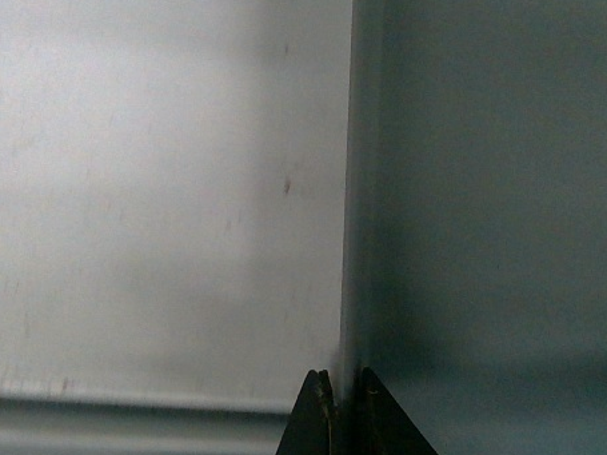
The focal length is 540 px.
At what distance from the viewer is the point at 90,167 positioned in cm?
10.2

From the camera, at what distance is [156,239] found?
0.101 meters

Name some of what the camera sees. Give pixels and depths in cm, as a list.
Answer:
- tray (103, 179): 10.1 cm
- white shelf (91, 154): 10.2 cm

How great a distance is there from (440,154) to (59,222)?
0.241ft

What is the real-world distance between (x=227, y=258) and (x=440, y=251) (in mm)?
41

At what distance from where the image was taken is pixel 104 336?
0.098 m

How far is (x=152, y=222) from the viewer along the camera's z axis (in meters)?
0.101

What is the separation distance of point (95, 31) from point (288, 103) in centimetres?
4.0

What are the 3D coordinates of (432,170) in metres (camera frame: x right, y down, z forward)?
(0.025, -0.011, 0.105)

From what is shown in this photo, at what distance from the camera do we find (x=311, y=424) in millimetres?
78

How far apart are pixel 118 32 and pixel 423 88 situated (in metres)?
0.060

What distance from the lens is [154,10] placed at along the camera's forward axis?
0.107 metres

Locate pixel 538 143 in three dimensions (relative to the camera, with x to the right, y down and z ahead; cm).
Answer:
(4.6, -1.6, 10.9)

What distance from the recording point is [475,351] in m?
0.103

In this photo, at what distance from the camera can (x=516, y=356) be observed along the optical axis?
0.340ft
